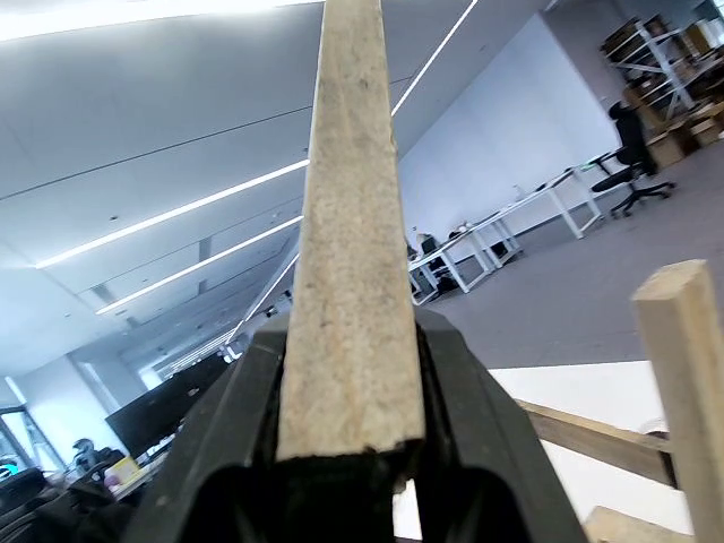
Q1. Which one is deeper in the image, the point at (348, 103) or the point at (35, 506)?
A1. point at (35, 506)

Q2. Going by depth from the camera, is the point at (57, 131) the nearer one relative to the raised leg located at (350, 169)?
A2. No

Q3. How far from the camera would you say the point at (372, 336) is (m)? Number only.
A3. 0.064

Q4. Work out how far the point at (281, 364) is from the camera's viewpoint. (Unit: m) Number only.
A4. 0.066

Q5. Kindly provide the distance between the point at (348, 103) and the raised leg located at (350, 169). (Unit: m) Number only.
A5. 0.022

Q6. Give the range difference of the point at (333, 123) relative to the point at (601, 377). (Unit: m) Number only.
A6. -0.393

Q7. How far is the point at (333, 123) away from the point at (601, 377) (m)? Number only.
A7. 0.543

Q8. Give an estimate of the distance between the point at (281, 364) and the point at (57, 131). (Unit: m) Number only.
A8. 2.568

